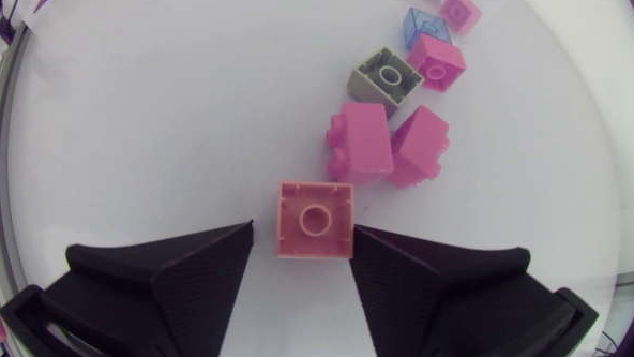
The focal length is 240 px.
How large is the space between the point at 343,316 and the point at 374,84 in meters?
0.120

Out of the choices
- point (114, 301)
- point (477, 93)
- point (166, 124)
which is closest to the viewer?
point (114, 301)

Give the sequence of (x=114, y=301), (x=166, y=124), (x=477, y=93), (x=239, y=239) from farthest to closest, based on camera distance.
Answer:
(x=477, y=93) > (x=166, y=124) > (x=239, y=239) > (x=114, y=301)

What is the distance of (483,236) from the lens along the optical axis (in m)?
0.129

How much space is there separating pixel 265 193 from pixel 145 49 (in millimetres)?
148

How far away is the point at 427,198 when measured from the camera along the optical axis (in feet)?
0.428

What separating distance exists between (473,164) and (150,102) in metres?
0.216

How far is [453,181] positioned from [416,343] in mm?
108

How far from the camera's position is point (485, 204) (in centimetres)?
13.5

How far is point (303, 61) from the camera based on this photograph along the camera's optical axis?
0.142 m

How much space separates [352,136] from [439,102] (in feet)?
0.302

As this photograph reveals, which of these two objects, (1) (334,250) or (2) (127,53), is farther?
(2) (127,53)

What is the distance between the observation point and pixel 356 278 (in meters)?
0.104

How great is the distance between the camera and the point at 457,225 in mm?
129

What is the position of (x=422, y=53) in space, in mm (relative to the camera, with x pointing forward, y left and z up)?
(125, -66, 75)

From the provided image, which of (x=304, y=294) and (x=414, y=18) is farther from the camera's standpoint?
(x=414, y=18)

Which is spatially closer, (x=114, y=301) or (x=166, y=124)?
(x=114, y=301)

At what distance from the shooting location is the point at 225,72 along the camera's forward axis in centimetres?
13.4

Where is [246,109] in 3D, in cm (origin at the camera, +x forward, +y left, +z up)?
(12.9, 3.9, 3.8)

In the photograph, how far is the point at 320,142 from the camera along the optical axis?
0.427ft

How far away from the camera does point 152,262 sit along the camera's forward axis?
0.161ft

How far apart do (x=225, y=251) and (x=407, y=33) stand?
0.183 meters

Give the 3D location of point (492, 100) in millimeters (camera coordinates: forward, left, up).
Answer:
(158, -149, 62)
